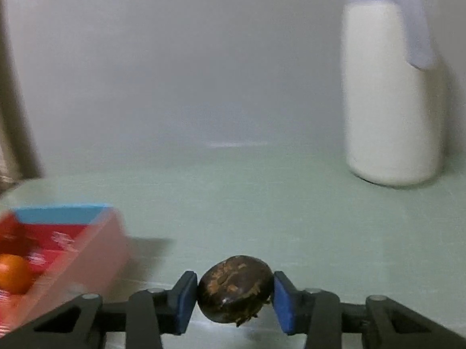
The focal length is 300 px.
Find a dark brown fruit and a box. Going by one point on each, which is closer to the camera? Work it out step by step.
Dark brown fruit: pixel (235, 287), depth ≈ 11.7 cm
Box: pixel (89, 239), depth ≈ 21.3 cm
Compare the depths: 11.7 < 21.3
Closer to the camera: dark brown fruit
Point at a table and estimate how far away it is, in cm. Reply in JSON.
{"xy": [322, 223], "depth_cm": 28.4}
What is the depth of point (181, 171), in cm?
47.0
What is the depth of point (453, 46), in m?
0.31
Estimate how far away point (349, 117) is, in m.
0.33
